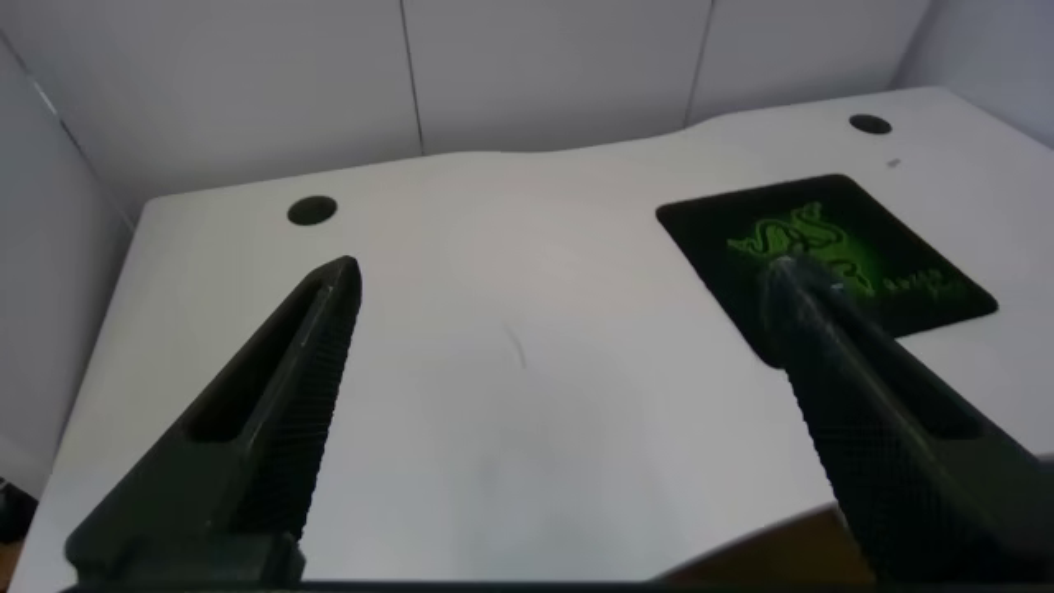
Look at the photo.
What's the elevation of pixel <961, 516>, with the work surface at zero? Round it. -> approx. 33 cm
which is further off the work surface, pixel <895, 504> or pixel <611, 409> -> pixel <895, 504>
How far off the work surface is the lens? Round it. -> approx. 40 cm
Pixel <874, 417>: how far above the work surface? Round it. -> approx. 32 cm
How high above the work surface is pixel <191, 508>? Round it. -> approx. 33 cm
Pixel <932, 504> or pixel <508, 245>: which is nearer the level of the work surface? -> pixel <508, 245>
